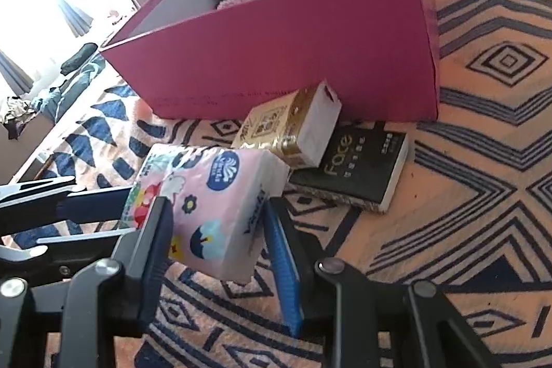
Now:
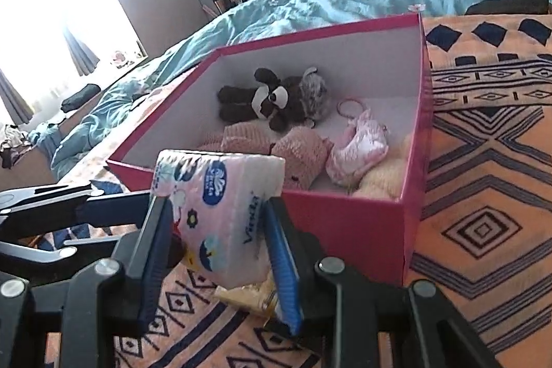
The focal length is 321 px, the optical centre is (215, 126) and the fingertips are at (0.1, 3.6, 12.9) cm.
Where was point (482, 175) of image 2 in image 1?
[494, 17]
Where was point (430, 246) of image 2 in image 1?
[457, 81]
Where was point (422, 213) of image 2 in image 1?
[440, 52]
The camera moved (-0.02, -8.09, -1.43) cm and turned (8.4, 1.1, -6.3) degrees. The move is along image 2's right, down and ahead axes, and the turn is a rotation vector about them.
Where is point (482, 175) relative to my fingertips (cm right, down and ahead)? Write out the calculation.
In image 1: (494, 17)
Lens distortion: too large to triangulate
Estimated depth ≈ 20.5 cm
Right of the camera ≈ 23.4 cm
Down from the camera ≈ 4.4 cm
Offset = (right, down, depth) - fingertips = (23.4, 4.4, 20.5) - (0.1, 3.6, 12.9) = (23.3, 0.8, 7.6) cm
Would closing now pinch that exact spot? no
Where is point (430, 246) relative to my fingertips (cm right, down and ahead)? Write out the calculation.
In image 1: (457, 81)
Lens distortion: too large to triangulate
Estimated depth ≈ 19.2 cm
Right of the camera ≈ 16.5 cm
Down from the camera ≈ 9.2 cm
Offset = (right, down, depth) - fingertips = (16.5, 9.2, 19.2) - (0.1, 3.6, 12.9) = (16.4, 5.6, 6.3) cm
Would closing now pinch that exact spot? no
